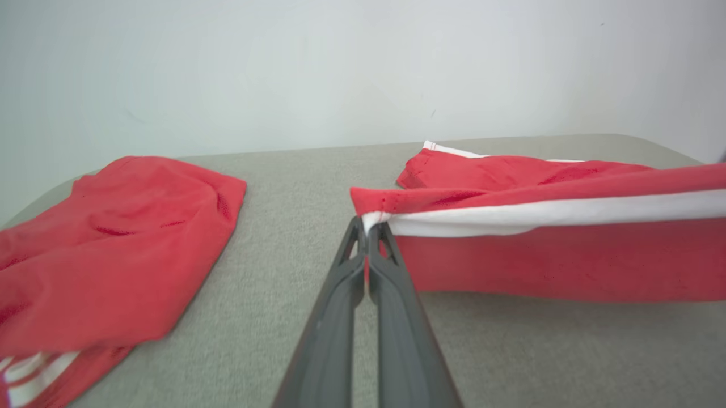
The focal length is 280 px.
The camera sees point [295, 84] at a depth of 19.1 inches.
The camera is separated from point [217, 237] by 8.3 inches.
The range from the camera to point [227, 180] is 11.0 inches.
